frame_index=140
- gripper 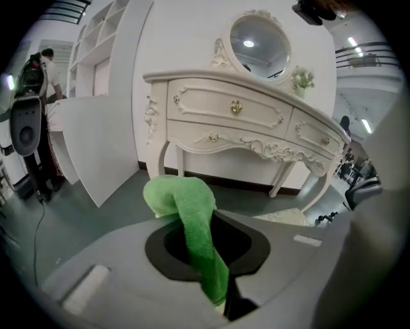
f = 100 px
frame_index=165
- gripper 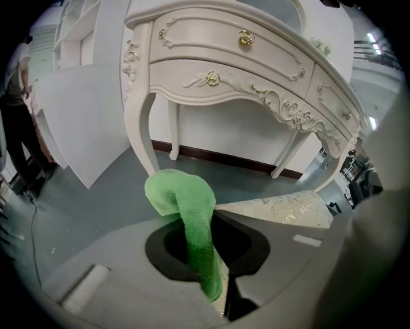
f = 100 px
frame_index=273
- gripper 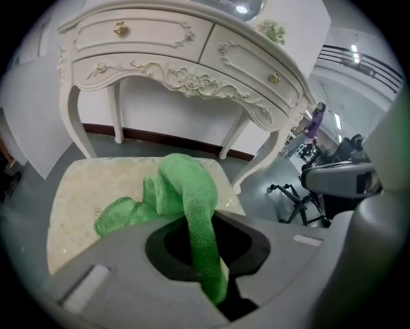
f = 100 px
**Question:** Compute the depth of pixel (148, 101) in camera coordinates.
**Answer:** 0.565 m

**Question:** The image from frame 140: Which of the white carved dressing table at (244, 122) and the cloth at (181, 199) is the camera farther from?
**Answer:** The white carved dressing table

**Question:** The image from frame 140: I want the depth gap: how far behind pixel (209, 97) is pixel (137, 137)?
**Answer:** 0.597 m

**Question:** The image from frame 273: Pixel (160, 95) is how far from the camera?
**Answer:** 0.555 m

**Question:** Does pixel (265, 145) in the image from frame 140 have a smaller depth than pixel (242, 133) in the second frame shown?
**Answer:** Yes

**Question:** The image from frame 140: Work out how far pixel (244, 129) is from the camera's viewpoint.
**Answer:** 0.277 m

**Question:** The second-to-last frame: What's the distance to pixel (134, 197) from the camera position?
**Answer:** 0.530 m

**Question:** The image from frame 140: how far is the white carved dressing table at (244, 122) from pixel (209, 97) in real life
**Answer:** 0.123 m

